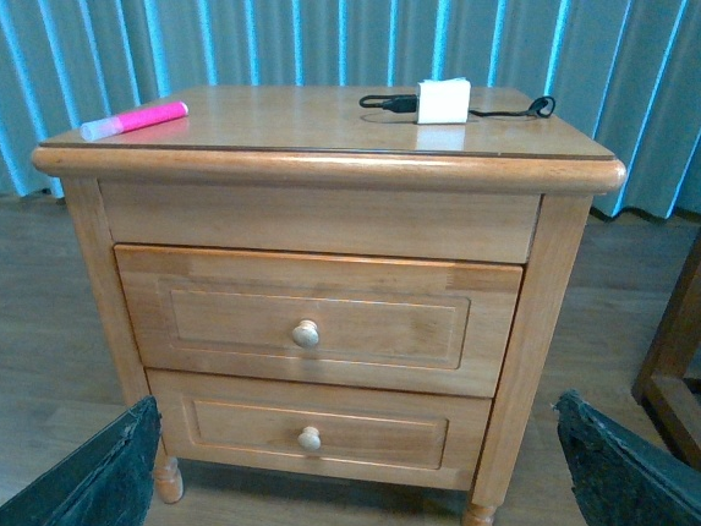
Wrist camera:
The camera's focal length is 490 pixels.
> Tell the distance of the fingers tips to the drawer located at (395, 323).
36.0 cm away.
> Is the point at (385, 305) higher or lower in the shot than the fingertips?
The point at (385, 305) is higher in the shot.
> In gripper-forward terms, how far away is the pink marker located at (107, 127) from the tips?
Something like 37.7 cm.
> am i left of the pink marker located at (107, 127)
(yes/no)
no
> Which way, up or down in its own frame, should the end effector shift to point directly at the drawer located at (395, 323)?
You'd move down.
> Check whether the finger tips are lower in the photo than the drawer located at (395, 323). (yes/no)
Yes.
